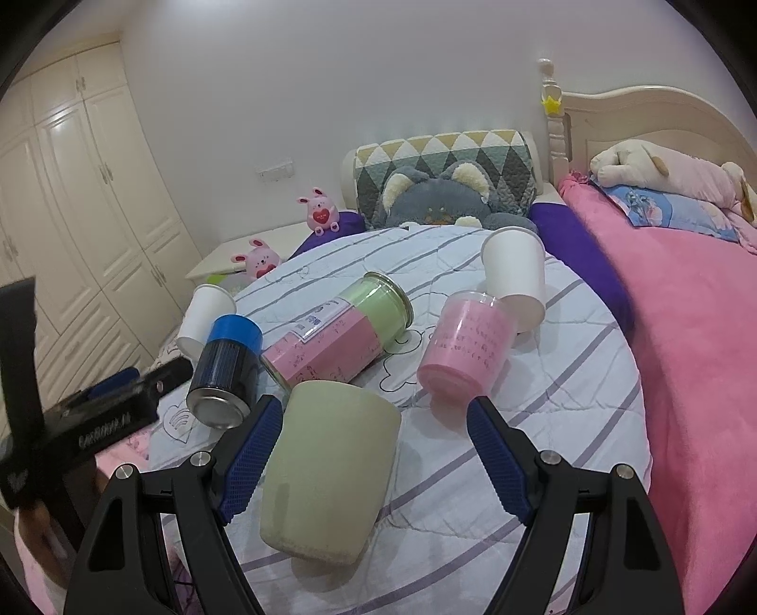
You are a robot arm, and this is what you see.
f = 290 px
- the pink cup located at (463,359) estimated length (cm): 8.6
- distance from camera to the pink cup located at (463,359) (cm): 18.5
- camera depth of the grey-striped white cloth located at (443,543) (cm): 13.9
